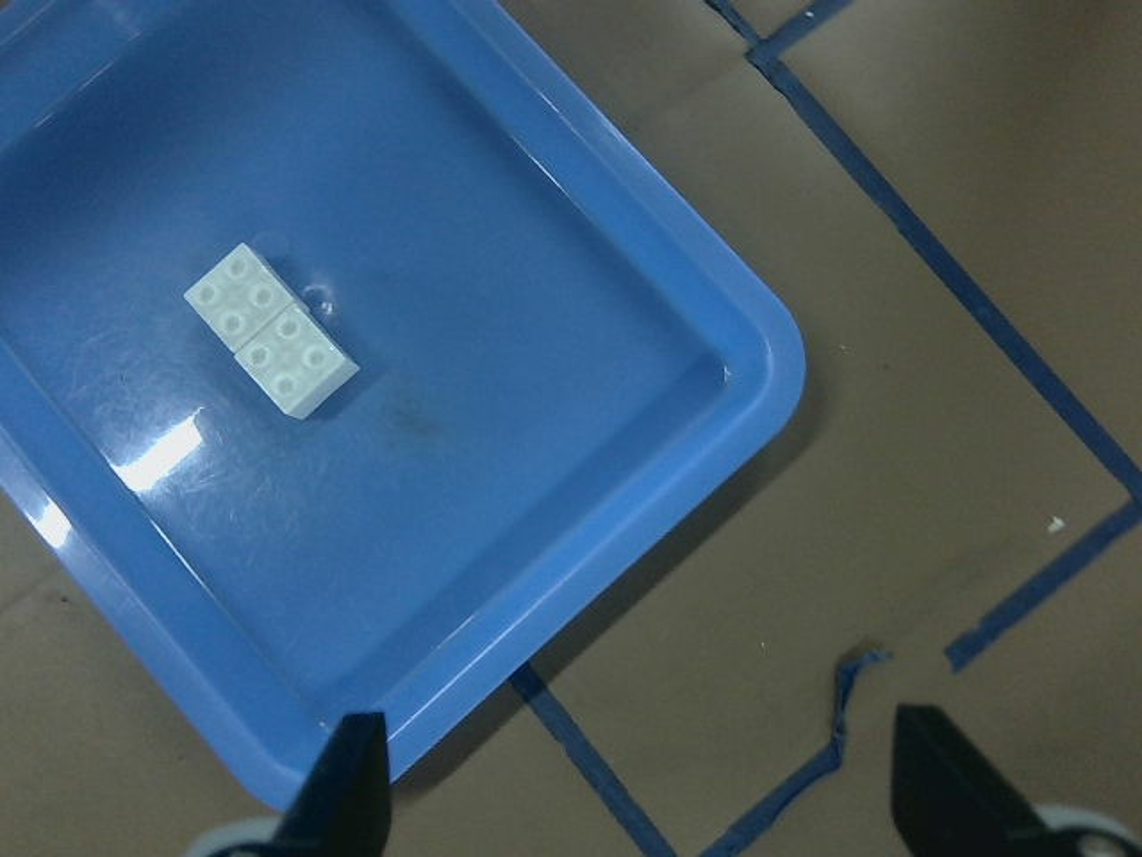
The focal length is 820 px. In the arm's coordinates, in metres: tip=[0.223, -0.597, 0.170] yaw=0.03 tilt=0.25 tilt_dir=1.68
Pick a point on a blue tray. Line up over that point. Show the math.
Blue tray: pixel (577, 361)
Where the gripper would land: (617, 641)
Error right in the picture ≈ -0.014 m
Error up in the picture ≈ 0.113 m
Picture right, in the arm's axes = (cos(yaw), sin(yaw)) = (cos(0.03), sin(0.03)) = (1.000, 0.030)
Picture up, in the arm's axes = (-sin(yaw), cos(yaw)) = (-0.030, 1.000)
Move = error right × picture right + error up × picture up = -0.014 × (1.000, 0.030) + 0.113 × (-0.030, 1.000) = (-0.017, 0.113) m
Goal = tip + move = (0.223, -0.597) + (-0.017, 0.113) = (0.206, -0.484) m
Length of the move = √((-0.017)² + 0.113²) = 0.114 m
Lined up already (within 0.02 m)? 0.114 ≥ 0.02, so no
